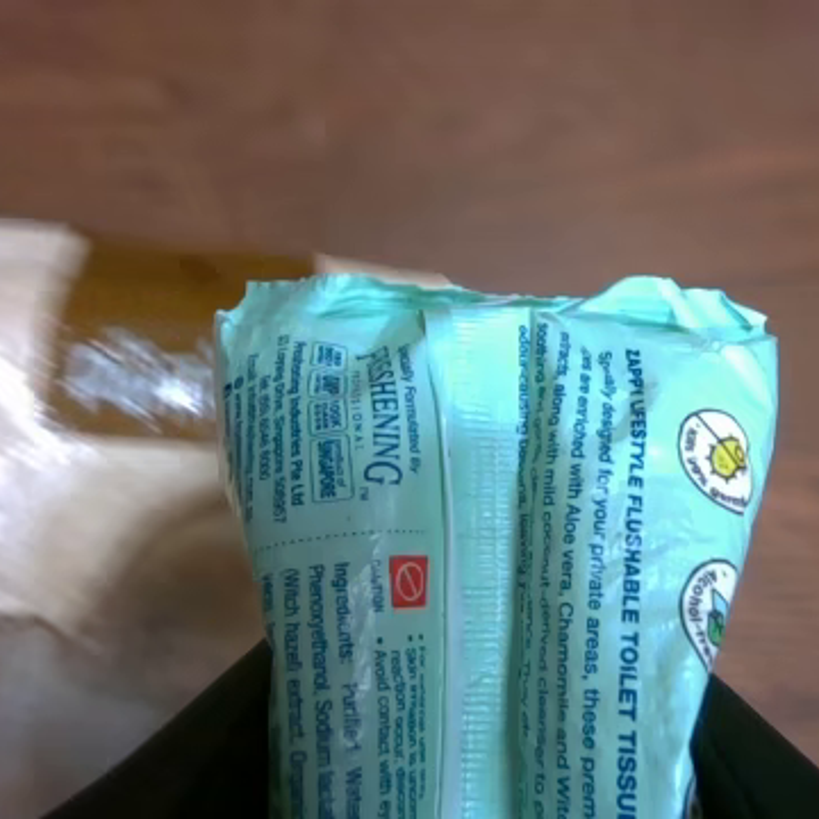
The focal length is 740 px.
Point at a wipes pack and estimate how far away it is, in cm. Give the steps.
Position in the image: (499, 451)
Edges: (249, 547), (747, 547)
Span in pixels = 747 - 249 = 498 px
True span ≈ 4.7 cm
Distance from the camera = focal length · true span / span in pixels = 740 · 4.7 / 498 = 7.0 cm
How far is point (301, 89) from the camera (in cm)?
24.8
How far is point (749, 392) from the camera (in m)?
0.070
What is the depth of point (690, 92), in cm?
27.5
